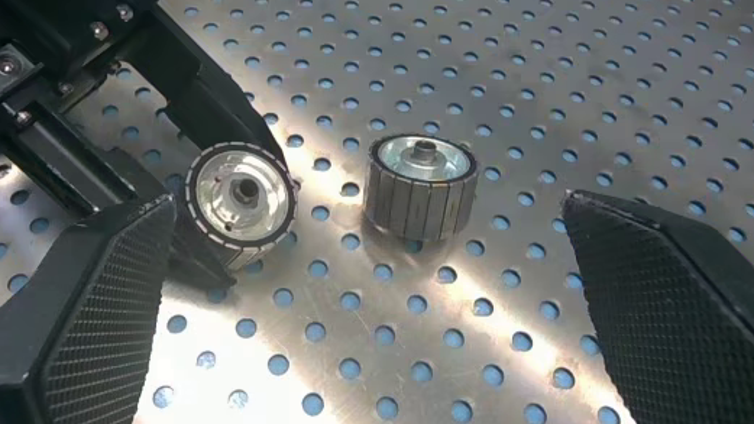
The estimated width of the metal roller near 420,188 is 3.6 cm.
